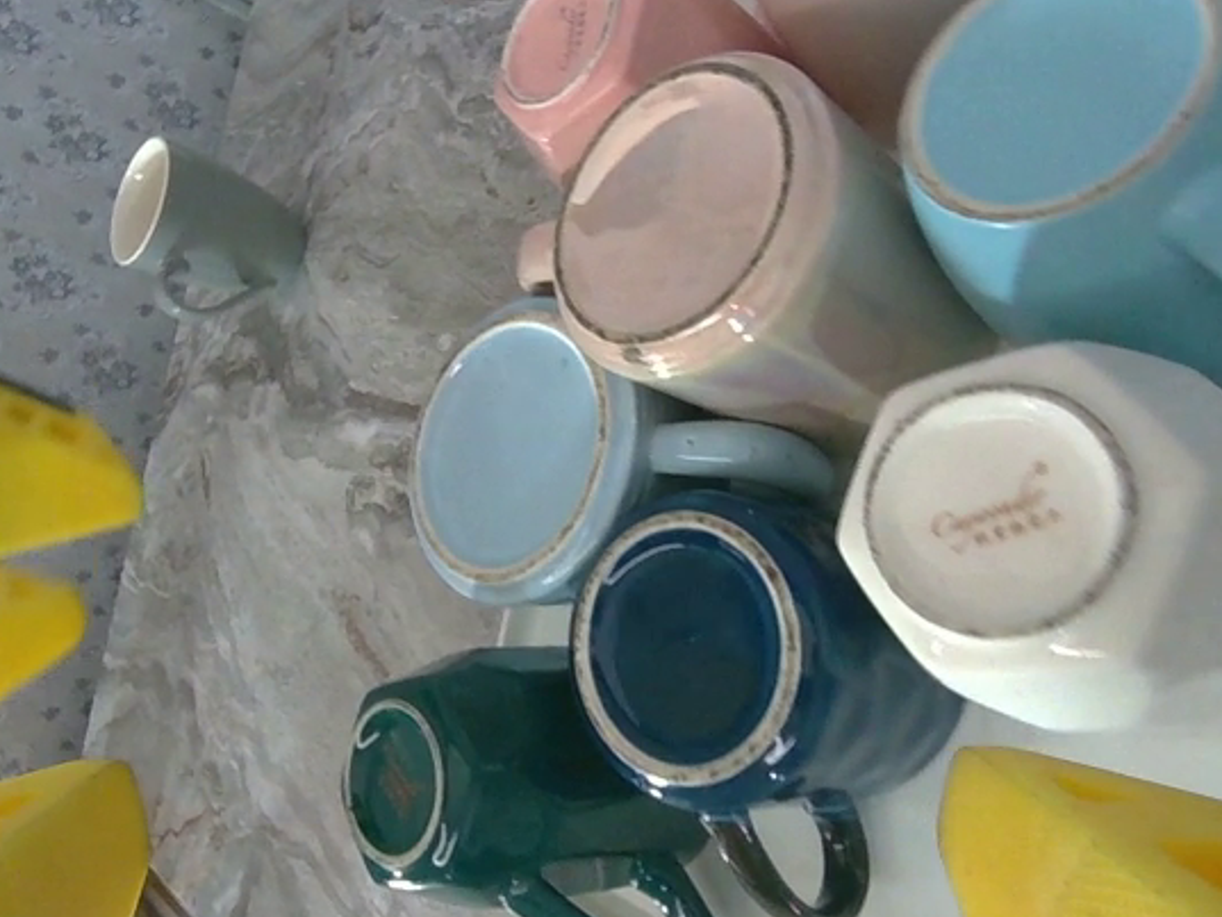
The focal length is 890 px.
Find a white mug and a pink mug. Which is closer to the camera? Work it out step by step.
White mug: at (1047, 526), depth: about 15.2 cm
Pink mug: at (617, 17), depth: about 25.2 cm
Compare the depths: 15.2 < 25.2
Closer to the camera: white mug
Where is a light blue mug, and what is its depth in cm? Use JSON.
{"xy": [538, 447], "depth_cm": 28.3}
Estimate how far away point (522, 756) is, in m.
0.252
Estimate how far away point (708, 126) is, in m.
0.215
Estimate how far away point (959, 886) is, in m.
0.091
